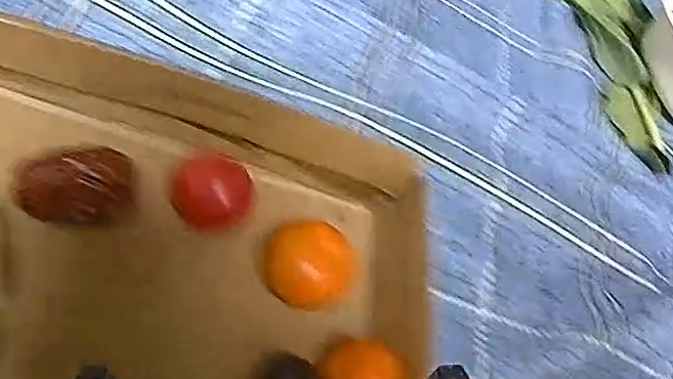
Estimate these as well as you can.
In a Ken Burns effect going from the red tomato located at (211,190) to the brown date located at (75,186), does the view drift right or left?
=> left
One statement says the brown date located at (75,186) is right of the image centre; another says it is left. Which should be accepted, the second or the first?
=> the second
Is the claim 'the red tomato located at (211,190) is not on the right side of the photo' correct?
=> yes
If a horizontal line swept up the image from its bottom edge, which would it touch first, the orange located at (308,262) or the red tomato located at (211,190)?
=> the orange
